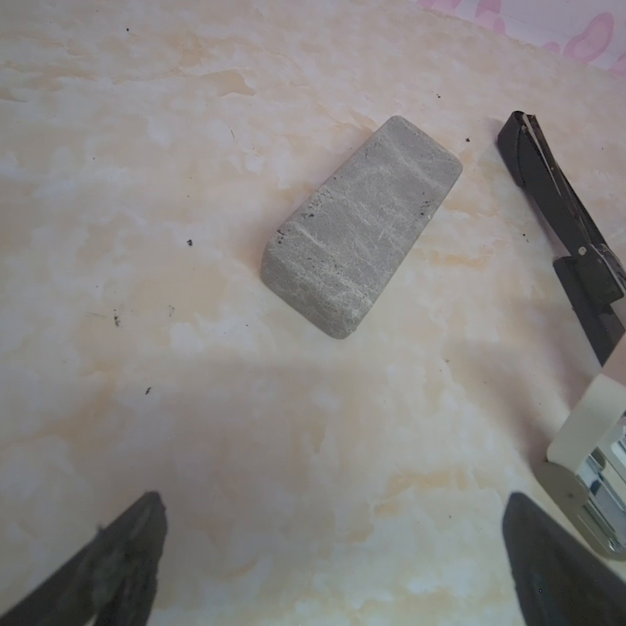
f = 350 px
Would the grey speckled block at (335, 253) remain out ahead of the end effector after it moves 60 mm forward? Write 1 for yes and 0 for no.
1
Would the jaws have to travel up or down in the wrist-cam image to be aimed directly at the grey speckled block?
up
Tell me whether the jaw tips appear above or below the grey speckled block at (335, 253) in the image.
below
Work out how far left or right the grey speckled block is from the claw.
5 mm to the right
